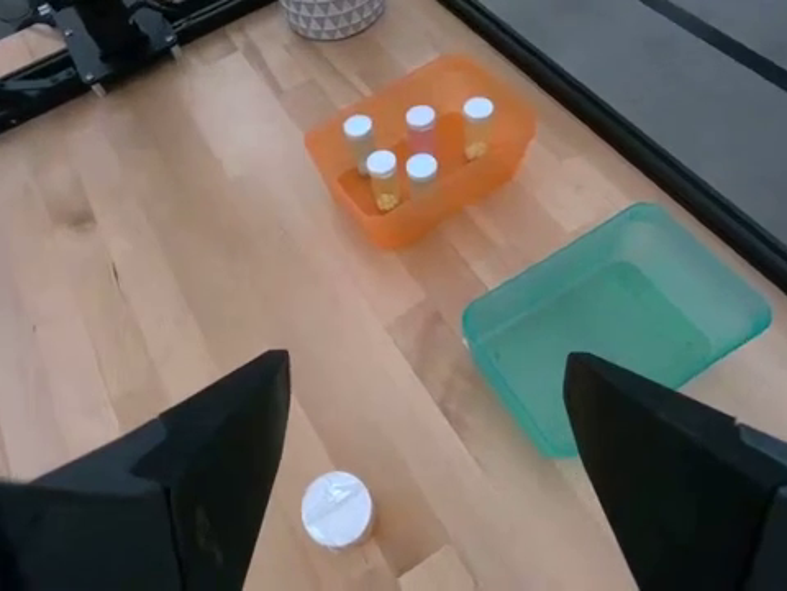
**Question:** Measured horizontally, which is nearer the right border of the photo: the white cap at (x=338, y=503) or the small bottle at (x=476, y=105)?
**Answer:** The small bottle

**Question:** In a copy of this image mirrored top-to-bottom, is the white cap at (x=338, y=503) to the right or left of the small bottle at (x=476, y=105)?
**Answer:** Left

